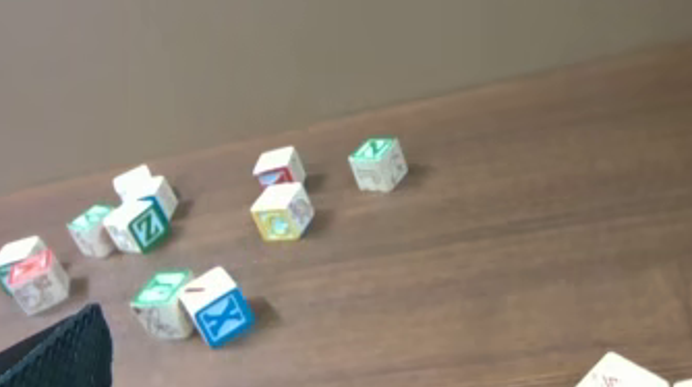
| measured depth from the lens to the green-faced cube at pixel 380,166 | 50 centimetres |
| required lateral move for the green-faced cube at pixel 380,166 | left |
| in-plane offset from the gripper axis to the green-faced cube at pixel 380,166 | 4 centimetres to the left / 18 centimetres down |
